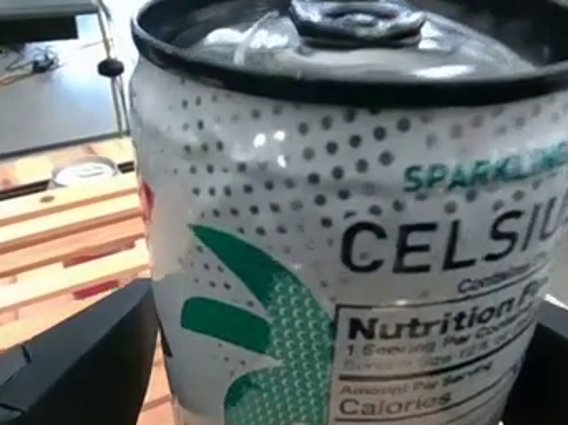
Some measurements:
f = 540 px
> Is the gap between the fingertips and the can at [362, 218] smaller than 2.6 centimeters? Yes or no?
No
